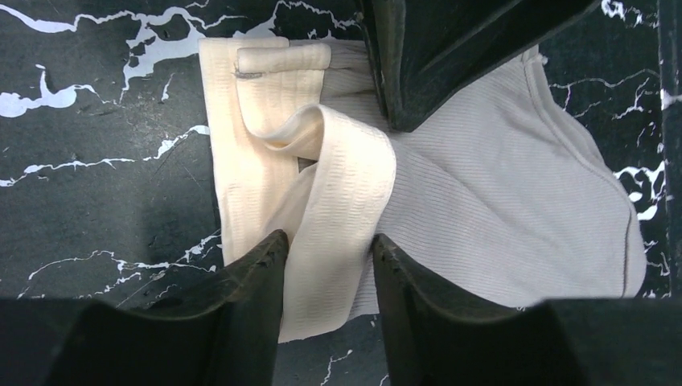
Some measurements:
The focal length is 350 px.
Of the spot at (327, 352) and the spot at (260, 310), the one in front from the camera's view is the spot at (260, 310).
The spot at (665, 43) and the spot at (158, 194) differ in depth, and the closer of them is the spot at (158, 194).
The distance from the camera to the spot at (350, 77) is 15.1cm.
Relative to the camera, the spot at (543, 291) sits at a depth of 20.3cm.
